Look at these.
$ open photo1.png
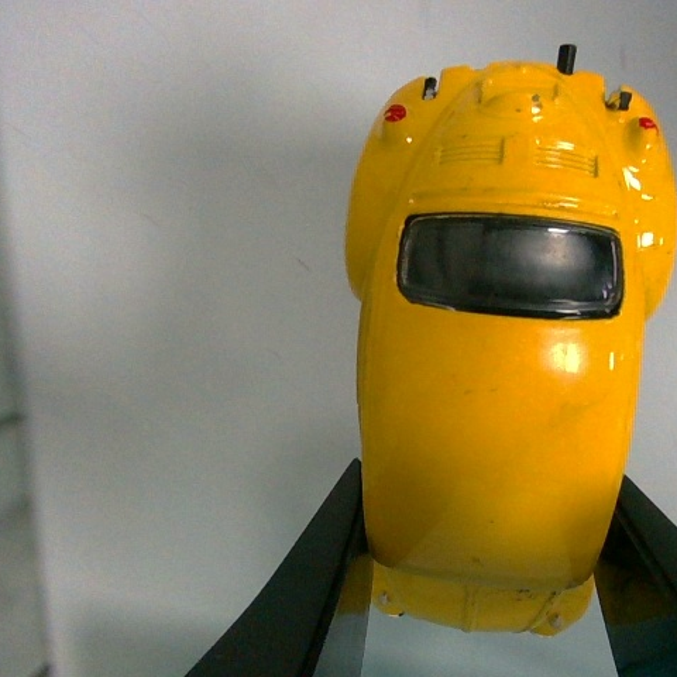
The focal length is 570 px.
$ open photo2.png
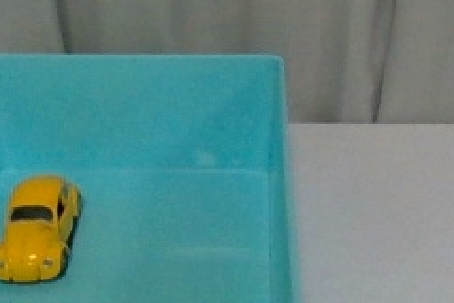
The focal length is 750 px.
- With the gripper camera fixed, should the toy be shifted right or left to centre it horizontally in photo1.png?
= left
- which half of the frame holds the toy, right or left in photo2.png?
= left
